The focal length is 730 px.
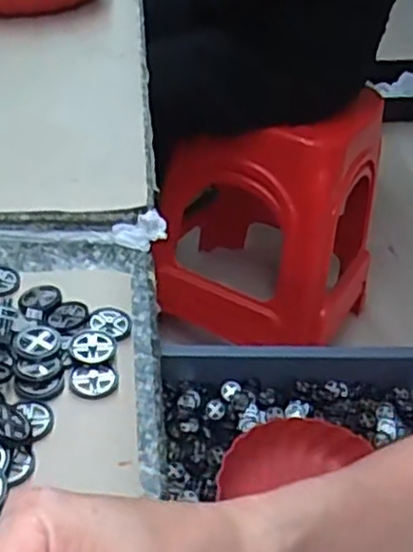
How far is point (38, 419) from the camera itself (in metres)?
0.392

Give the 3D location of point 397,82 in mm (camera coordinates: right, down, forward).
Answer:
(615, -623, 2359)

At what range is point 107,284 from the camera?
49.7 centimetres

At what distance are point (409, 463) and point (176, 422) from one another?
2.053ft

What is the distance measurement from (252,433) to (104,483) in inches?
22.24

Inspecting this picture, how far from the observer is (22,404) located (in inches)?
15.64

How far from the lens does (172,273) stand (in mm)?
1327

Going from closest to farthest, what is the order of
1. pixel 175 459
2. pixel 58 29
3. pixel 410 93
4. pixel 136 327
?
pixel 136 327
pixel 58 29
pixel 175 459
pixel 410 93

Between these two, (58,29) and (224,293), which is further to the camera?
(224,293)

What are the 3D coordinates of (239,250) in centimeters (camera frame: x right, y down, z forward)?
(7.7, -5.8, 169.6)

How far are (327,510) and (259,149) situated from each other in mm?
906

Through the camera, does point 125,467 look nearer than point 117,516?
No

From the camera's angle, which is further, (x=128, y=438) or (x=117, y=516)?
(x=128, y=438)

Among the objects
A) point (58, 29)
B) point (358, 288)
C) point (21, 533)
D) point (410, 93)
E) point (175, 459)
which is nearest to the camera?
point (21, 533)

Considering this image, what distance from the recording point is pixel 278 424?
0.931m

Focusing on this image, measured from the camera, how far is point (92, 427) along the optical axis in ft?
1.290

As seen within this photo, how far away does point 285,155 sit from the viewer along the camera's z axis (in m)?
1.143

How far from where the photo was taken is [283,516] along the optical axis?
0.860ft

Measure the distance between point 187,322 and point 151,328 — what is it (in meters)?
0.885

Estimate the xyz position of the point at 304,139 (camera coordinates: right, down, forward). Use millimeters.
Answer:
(152, -210, 1127)

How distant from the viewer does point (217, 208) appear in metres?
1.525

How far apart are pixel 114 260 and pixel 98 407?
0.467 feet

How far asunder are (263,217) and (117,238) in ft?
3.560
